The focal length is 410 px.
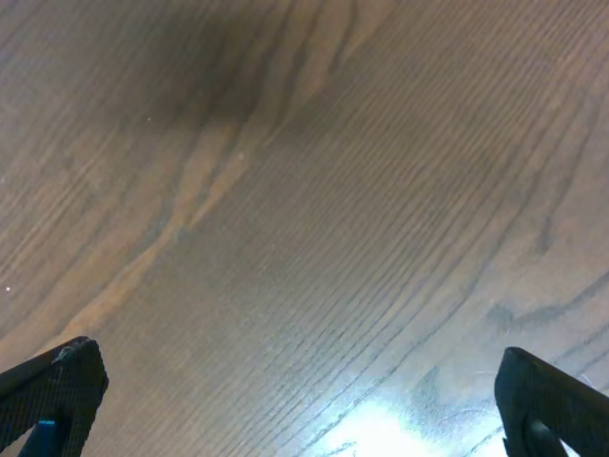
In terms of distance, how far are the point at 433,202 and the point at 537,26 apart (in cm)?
13.2

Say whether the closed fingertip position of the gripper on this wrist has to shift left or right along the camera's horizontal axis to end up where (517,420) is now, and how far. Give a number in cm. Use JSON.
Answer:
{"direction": "right", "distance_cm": 4.7}

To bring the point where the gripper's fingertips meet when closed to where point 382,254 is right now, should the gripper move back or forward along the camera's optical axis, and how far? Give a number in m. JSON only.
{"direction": "forward", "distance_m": 0.178}

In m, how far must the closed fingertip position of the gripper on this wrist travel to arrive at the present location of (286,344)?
0.188

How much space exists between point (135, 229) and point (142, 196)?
0.024 meters

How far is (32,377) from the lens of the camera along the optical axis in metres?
0.074

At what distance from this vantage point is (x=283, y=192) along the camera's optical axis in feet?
0.912

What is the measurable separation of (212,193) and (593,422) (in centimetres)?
24.8

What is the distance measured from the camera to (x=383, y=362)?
0.893 feet

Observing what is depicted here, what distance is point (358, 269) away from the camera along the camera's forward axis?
27.4 cm

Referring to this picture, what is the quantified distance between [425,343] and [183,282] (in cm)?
16.7

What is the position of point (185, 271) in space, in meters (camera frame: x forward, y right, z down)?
(0.283, -0.082, 0.029)

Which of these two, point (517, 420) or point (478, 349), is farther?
point (478, 349)

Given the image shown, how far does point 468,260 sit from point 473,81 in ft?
0.382

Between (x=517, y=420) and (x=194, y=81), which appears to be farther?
(x=194, y=81)

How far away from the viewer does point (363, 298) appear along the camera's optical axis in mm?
273

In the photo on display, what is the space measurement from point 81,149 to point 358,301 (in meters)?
0.222

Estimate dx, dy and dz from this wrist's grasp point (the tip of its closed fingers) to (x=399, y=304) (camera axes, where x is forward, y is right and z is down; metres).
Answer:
(0.177, 0.064, 0.015)

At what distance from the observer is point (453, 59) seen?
270 mm

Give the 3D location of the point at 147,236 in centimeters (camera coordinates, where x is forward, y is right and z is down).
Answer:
(28.5, -11.0, 0.6)

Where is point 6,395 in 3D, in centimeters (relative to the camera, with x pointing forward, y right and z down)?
(6.8, -5.1, 2.8)

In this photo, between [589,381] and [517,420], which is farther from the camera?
[589,381]

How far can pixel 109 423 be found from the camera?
11.26 inches

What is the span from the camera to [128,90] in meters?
0.287

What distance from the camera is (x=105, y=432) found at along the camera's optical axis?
286mm
